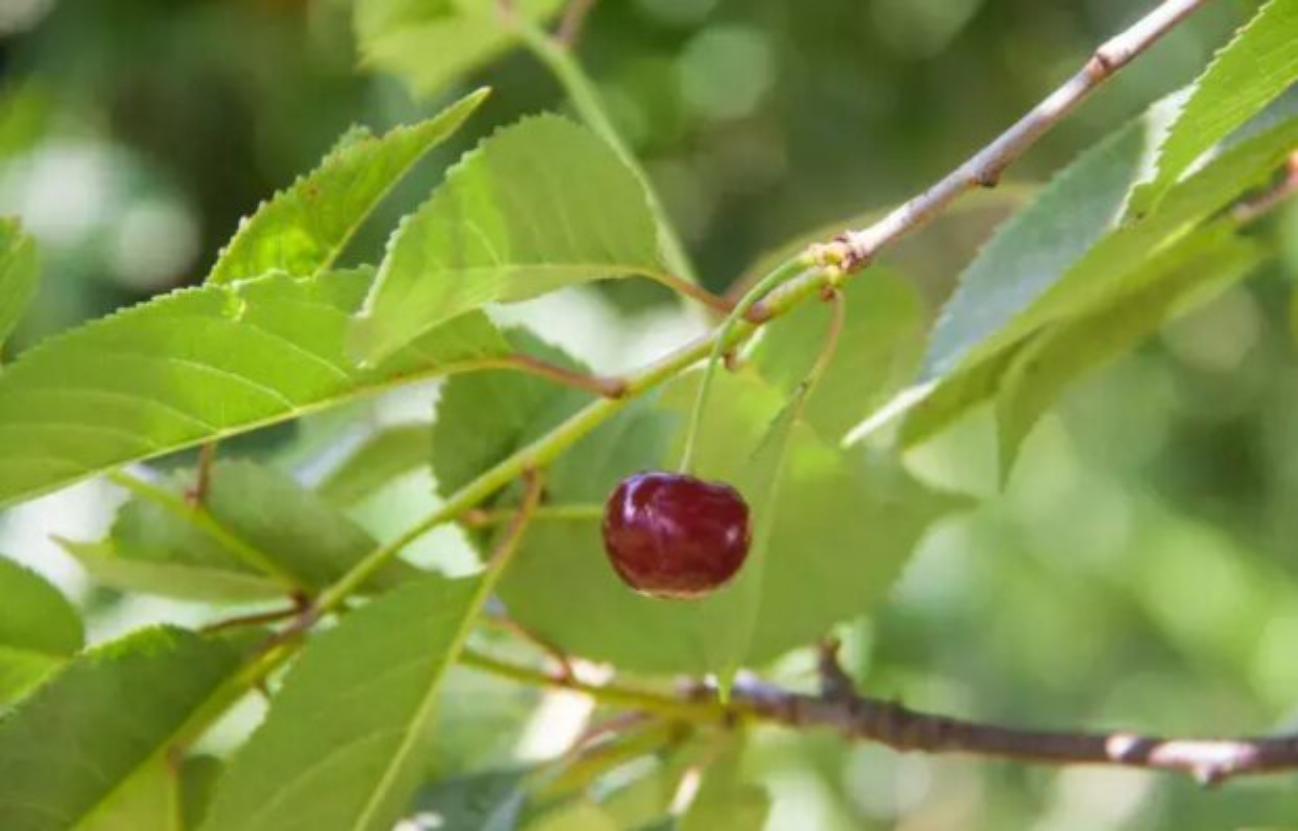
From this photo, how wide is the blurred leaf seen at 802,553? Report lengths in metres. 0.046 m
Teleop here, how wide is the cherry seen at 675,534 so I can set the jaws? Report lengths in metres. 0.020 m
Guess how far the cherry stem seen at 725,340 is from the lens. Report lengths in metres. 0.411 m
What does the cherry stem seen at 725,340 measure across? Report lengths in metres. 0.002 m
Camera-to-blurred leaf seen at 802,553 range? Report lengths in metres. 0.505 m
